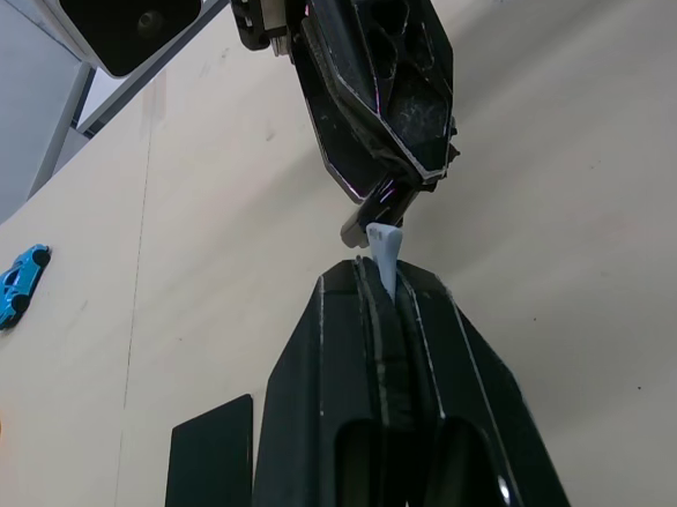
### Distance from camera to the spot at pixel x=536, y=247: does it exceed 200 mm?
no

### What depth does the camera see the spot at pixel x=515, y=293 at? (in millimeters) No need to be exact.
163

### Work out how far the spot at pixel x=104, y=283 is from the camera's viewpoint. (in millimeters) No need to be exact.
382

